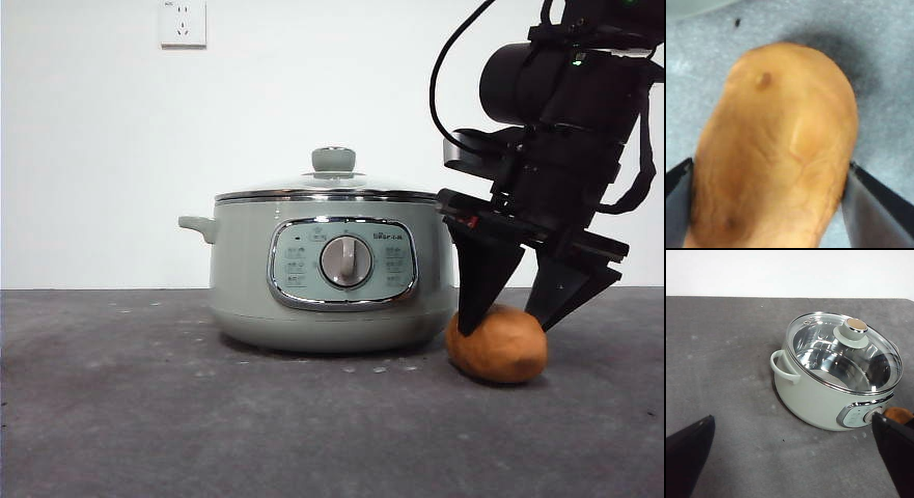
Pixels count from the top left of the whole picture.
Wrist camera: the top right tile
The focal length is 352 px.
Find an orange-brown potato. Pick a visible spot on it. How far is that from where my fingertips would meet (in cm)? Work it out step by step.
Where the fingertips would meet: at (775, 183), depth ≈ 12.3 cm
Orange-brown potato: at (774, 163), depth ≈ 10.1 cm
Forward = object depth - fingertip depth = 10.1 - 12.3 = -2.2 cm
Right of the fingertips ≈ 0.0 cm
Down from the fingertips ≈ -1.1 cm
Distance = √(forward² + right² + down²) = √((-2.2)² + 0.0² + (-1.1)²) = 2.5 cm
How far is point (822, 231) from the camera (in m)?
0.109
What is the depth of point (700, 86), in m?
0.169
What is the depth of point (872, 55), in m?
0.153
